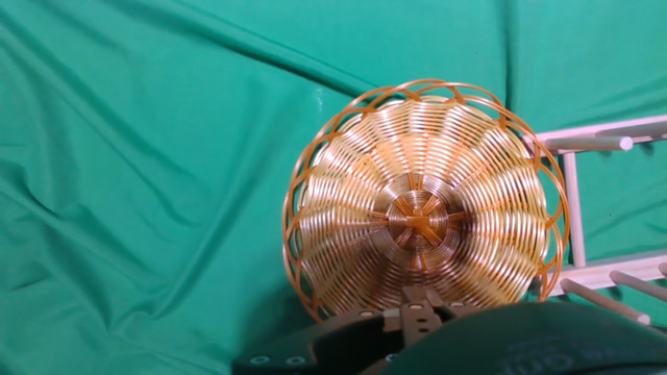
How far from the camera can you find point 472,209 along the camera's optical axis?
0.383m

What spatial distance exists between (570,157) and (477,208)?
87 millimetres

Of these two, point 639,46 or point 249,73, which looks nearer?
point 249,73

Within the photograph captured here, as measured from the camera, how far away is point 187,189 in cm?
37.1

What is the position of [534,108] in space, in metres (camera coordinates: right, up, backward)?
(0.159, 0.066, -0.388)

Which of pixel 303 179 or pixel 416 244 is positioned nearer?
pixel 303 179

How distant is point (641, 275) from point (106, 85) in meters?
0.456

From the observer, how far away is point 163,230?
0.372 meters

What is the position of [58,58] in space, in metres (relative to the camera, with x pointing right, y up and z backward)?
(-0.209, 0.097, -0.352)

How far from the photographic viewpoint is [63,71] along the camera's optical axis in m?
0.353

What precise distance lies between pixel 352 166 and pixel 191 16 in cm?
16.7

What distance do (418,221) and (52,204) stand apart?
0.283m

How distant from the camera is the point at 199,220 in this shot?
37.3 cm

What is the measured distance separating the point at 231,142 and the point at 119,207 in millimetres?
100

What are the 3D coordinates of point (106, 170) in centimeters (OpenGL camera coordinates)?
(-17.9, 1.5, -36.4)

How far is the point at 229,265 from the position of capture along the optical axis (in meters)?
0.378

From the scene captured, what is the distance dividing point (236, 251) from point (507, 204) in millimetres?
220

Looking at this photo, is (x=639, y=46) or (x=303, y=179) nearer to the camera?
(x=303, y=179)

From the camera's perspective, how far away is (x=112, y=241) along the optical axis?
367 mm

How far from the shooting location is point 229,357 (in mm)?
382

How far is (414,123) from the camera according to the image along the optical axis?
1.216ft
